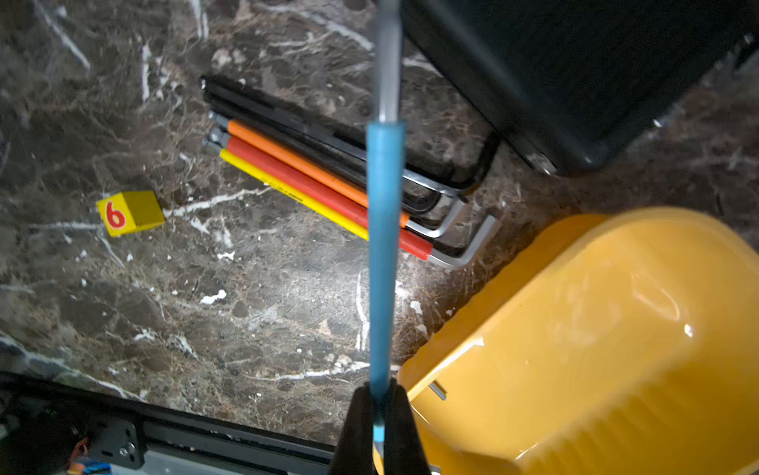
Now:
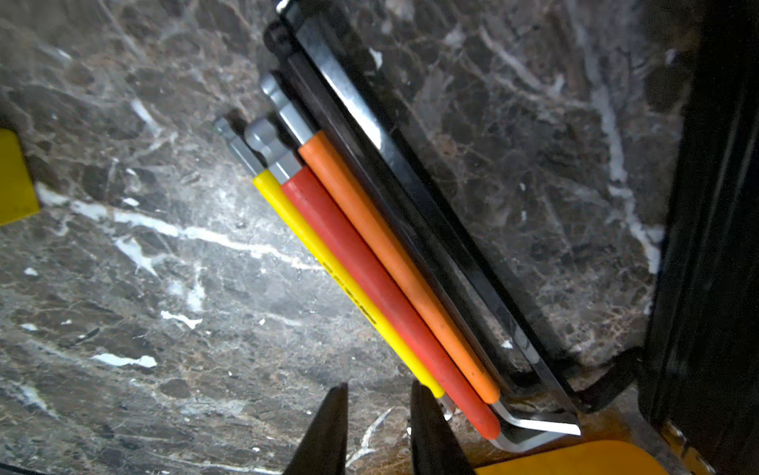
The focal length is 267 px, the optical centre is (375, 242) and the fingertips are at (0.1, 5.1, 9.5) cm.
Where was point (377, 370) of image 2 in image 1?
[332, 243]
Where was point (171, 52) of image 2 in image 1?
[184, 128]
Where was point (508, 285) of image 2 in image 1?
[361, 140]
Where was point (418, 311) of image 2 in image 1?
[316, 178]
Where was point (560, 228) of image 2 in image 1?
[365, 91]
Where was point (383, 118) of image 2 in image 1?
[255, 100]
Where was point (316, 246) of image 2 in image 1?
[254, 171]
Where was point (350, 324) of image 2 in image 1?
[300, 216]
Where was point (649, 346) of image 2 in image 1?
[494, 124]
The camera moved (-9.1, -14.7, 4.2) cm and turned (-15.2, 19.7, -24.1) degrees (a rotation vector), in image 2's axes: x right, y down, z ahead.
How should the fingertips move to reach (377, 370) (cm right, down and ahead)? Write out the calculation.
Same point in image 1: (332, 243)
Lens distortion: small
Corrected for the turn = (332, 243) rotated by (15.2, -19.7, 24.1) degrees = (246, 125)
Disparity in y = 125 − 370 = -245 px
Pixels from centre = 125 − 242 = -117 px
Depth = (focal length × move down − pixels from centre × move ahead) / disparity = (267 × (-14.7) − (-117) × 4.2) / (-245) = (-3924.9 − (-491.4)) / (-245) = -3433.5 / (-245) = 14.0 cm
Right of the camera ≈ 0.1 cm
Down from the camera ≈ 6.3 cm
Offset = (right, down, depth) − fingertips = (0.1, 6.3, 14.0) − (0.1, 5.1, 9.5) = (0.0, 1.2, 4.5) cm
Would closing now pinch that exact spot? no
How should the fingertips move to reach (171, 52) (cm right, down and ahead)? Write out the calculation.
Same point in image 1: (184, 128)
Lens distortion: small
Corrected for the turn = (184, 128) rotated by (15.2, -19.7, 24.1) degrees = (45, -208)
Disparity in y = -208 − 52 = -260 px
Pixels from centre = -208 − 242 = -450 px
Depth = (focal length × move down − pixels from centre × move ahead) / disparity = (267 × (-14.7) − (-450) × 4.2) / (-260) = (-3924.9 − (-1890)) / (-260) = -2034.9 / (-260) = 7.8 cm
Right of the camera ≈ -6.0 cm
Down from the camera ≈ -5.2 cm
Offset = (right, down, depth) − fingertips = (-6.0, -5.2, 7.8) − (0.1, 5.1, 9.5) = (-6.1, -10.3, -1.7) cm
Would closing now pinch that exact spot? no
